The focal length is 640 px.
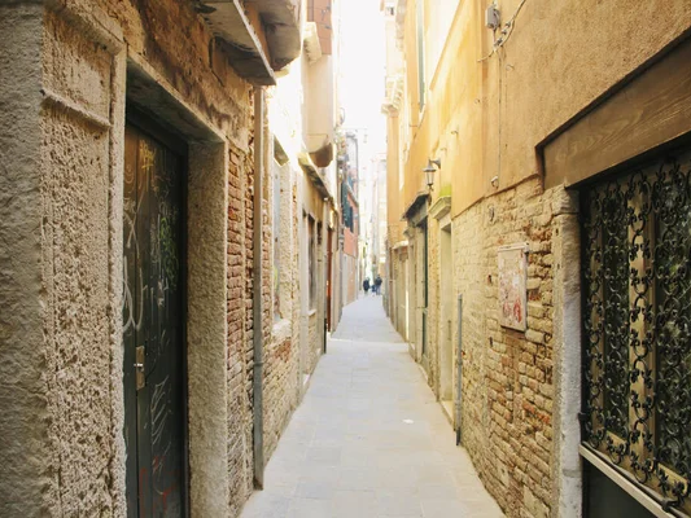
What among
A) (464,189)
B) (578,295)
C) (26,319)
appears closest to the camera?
(26,319)

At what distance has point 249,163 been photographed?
16.3 ft

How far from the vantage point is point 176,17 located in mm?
3094

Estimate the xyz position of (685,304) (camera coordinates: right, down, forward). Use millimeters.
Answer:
(1324, 179, 2511)

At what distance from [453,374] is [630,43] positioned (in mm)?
5649

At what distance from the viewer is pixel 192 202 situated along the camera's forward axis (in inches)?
159

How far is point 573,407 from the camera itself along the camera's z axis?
3.48 meters

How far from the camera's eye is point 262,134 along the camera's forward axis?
5.29m

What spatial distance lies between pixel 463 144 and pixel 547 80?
2788 millimetres

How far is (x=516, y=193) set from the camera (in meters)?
4.47

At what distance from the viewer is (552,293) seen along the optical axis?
3.69m

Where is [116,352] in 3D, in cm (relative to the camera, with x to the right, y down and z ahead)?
(-83, 34, 227)

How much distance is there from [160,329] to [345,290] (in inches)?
977

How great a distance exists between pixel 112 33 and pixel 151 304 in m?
1.60

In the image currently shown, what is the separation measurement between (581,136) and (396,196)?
1702 cm

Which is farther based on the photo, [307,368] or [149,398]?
[307,368]

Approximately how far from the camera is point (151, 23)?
275cm

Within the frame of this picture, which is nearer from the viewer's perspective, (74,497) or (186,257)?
(74,497)

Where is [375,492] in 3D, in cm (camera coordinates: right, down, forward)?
(24, 191, 521)

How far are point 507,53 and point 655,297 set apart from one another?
245 centimetres

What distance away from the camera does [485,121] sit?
532cm

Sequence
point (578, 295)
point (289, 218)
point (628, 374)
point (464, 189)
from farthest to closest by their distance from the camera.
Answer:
point (289, 218), point (464, 189), point (578, 295), point (628, 374)

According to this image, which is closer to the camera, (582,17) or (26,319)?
(26,319)
